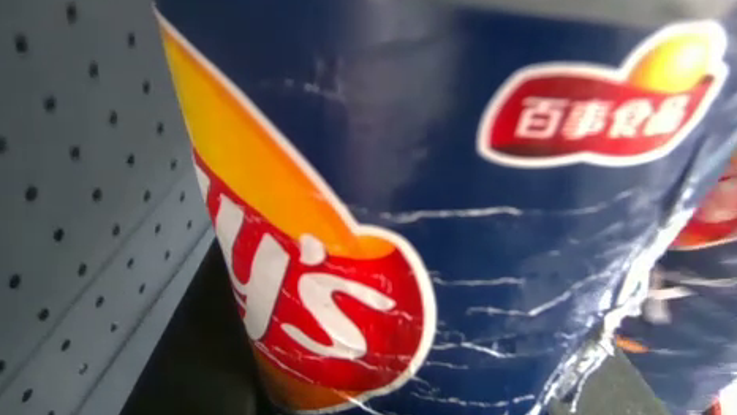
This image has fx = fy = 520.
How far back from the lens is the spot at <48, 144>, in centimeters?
17.3cm
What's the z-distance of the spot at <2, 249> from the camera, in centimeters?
16.6cm
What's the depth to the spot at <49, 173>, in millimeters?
177mm
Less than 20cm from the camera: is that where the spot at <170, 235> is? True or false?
false
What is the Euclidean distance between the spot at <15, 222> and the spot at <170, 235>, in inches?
4.0in
